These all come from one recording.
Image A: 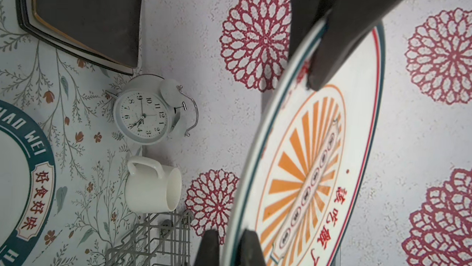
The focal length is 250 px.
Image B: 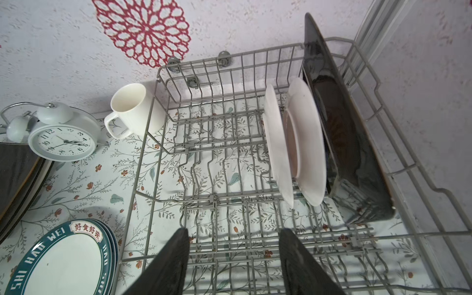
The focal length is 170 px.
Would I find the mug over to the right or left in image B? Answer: left
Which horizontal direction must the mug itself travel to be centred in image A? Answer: right
